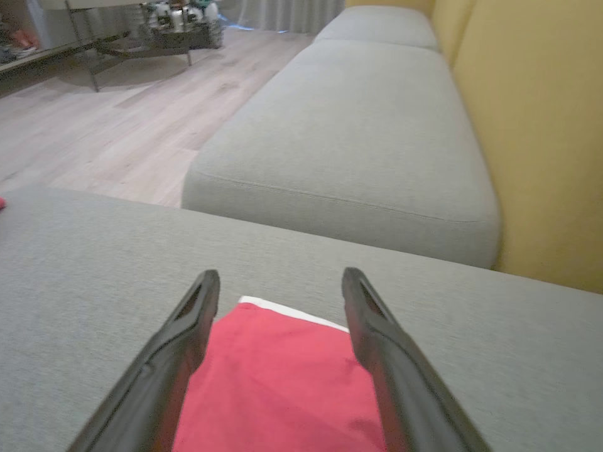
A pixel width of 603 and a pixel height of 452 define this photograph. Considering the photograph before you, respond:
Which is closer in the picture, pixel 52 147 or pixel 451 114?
pixel 451 114

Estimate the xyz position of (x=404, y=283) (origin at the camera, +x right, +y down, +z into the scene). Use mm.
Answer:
(100, 57, 310)

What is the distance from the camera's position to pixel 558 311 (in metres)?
0.297

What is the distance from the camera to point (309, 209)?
1.696 ft

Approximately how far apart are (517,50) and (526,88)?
0.158 m

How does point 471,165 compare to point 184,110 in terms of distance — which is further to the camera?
point 184,110

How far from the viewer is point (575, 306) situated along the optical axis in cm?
30.7

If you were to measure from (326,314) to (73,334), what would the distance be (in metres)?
0.215

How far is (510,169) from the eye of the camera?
59.8cm

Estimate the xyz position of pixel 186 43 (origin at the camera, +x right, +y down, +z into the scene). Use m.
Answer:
(-0.891, -1.421, 2.436)

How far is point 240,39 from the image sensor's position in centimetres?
296.7

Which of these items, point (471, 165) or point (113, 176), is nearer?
point (471, 165)

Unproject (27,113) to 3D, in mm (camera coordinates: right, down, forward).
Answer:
(-1456, -605, 1553)

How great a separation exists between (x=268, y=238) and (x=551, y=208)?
1.355 ft

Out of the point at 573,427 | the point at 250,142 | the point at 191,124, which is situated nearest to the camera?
the point at 573,427

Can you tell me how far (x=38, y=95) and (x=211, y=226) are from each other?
2191 mm

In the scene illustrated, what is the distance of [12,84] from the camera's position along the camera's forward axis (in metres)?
1.928

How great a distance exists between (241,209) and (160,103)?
1493mm

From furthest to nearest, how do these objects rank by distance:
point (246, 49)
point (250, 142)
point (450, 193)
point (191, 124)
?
point (246, 49) > point (191, 124) > point (250, 142) > point (450, 193)

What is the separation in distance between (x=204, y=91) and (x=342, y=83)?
4.371 feet

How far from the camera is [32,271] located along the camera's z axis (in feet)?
0.945

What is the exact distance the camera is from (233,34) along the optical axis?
312.6cm

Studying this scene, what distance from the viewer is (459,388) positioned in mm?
226
